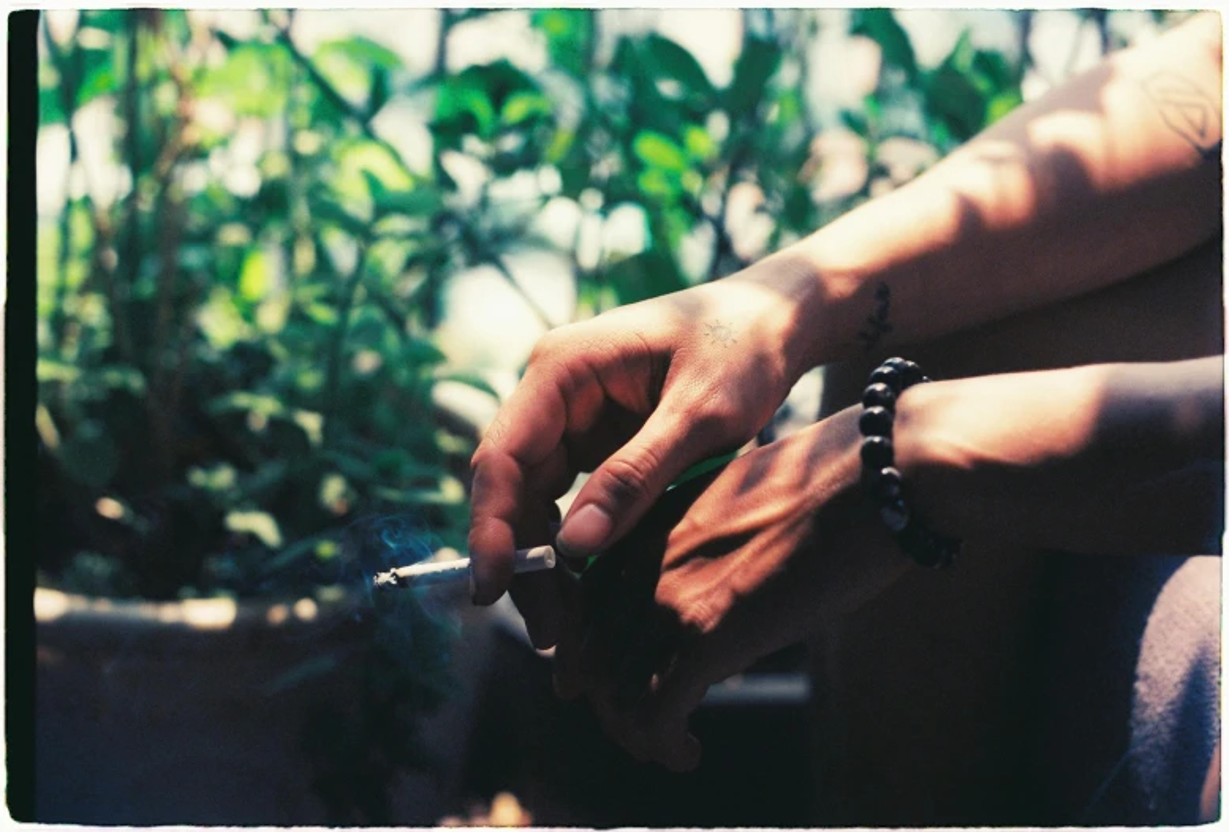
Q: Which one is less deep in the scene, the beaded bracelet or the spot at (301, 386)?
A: The beaded bracelet
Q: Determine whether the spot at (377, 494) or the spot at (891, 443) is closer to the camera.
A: The spot at (891, 443)
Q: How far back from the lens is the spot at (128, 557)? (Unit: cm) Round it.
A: ~76 centimetres
